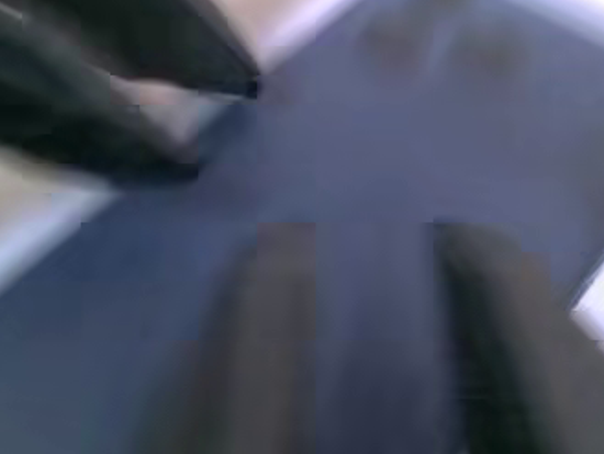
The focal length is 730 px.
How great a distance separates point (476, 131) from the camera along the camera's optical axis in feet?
0.447

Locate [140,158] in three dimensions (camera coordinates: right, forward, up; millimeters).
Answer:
(-30, 133, 13)

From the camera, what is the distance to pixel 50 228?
141 mm

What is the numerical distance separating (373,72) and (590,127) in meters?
0.047

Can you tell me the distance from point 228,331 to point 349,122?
79 mm

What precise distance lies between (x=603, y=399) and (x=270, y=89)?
0.387ft

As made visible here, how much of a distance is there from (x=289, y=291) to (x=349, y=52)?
83 mm

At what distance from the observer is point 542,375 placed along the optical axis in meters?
0.066

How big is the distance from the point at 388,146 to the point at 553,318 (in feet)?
0.218

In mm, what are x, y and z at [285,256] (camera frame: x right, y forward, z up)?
(-2, 82, -3)

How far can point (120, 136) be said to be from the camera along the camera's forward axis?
125mm

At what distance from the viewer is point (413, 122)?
13.8cm

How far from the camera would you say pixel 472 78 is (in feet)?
0.467

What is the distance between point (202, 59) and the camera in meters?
0.139

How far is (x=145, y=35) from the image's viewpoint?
0.141 m

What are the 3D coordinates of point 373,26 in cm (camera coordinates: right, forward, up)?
(1.5, 15.0, 4.2)

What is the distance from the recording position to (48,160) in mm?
126
